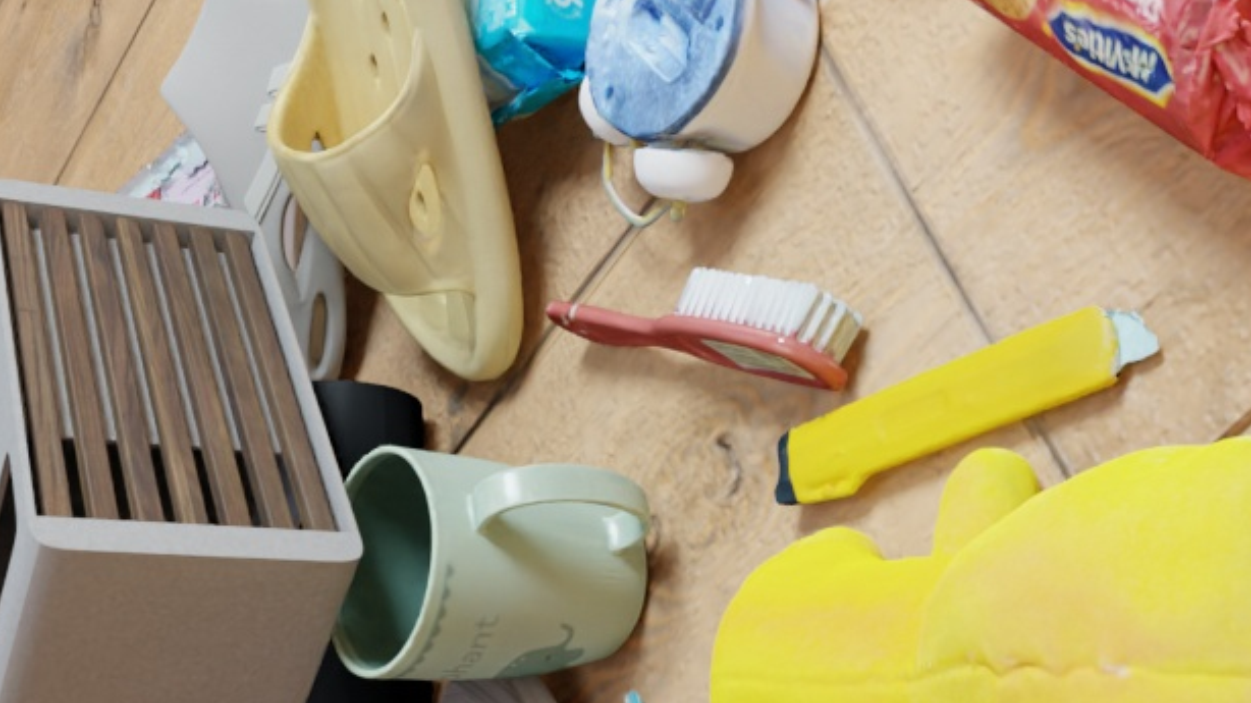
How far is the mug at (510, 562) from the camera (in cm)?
69.7
